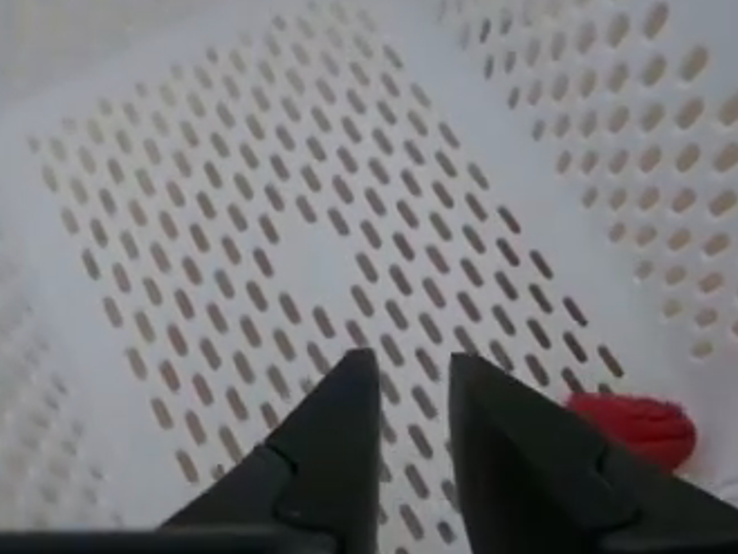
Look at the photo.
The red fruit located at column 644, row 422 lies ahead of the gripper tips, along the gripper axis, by 4.0 cm.
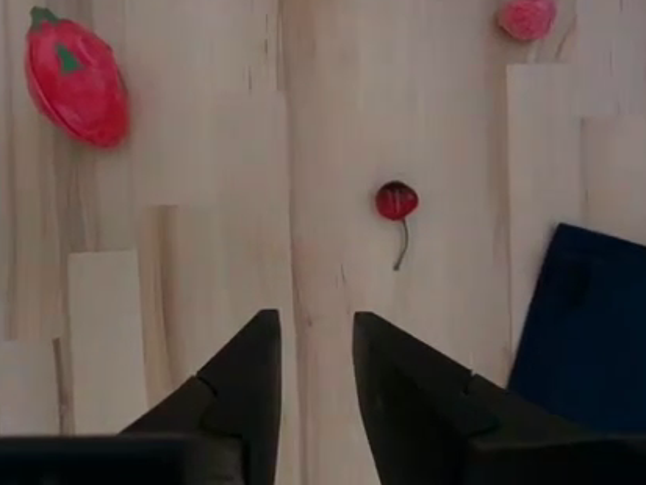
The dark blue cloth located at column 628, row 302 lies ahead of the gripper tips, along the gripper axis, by 18.5 cm.
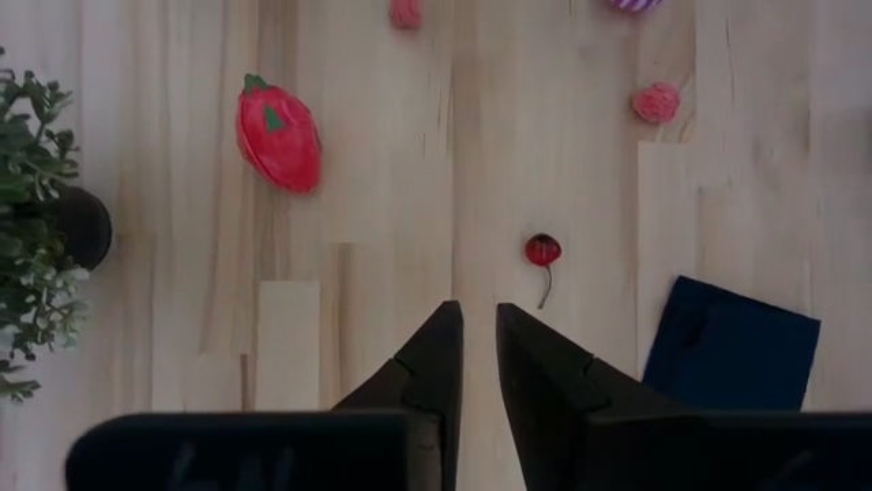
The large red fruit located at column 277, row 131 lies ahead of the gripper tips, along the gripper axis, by 17.6 cm.
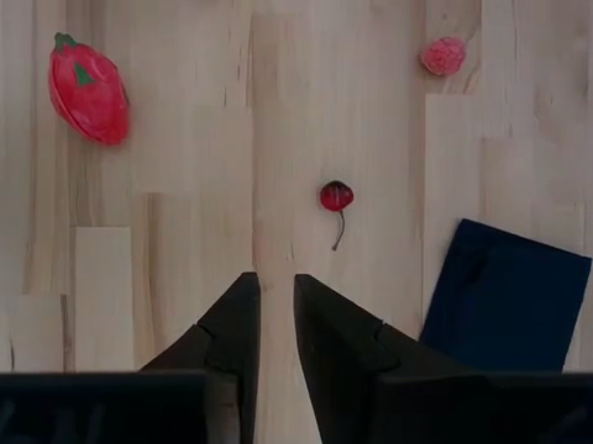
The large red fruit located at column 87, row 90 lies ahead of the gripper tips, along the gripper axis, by 17.4 cm.
